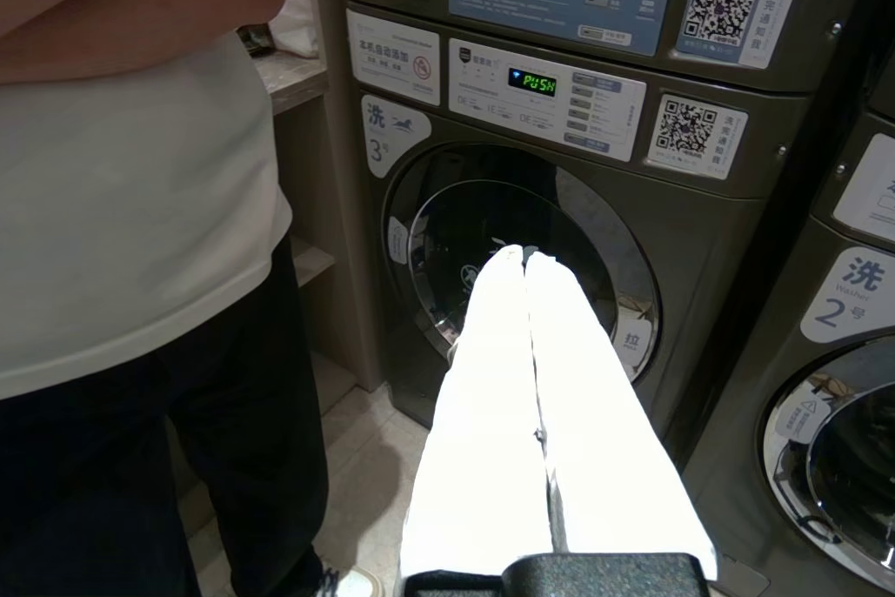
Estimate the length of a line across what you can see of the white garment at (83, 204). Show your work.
Real size ≈ 20.9 cm
Opposite edges: (62, 82), (112, 365)
Size in pixels = √((112 - 62)² + (365 - 82)²) = 287 px
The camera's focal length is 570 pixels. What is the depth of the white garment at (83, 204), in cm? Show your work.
Distance from the camera = focal length · real size / size in pixels = 570 · 20.9 / 287 = 41.5 cm
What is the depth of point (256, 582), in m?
0.918
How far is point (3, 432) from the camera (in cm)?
43.4
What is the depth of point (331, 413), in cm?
153.7
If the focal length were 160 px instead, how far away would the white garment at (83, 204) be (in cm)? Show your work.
Distance from the camera = focal length · real size / size in pixels = 160 · 20.9 / 287 = 11.7 cm
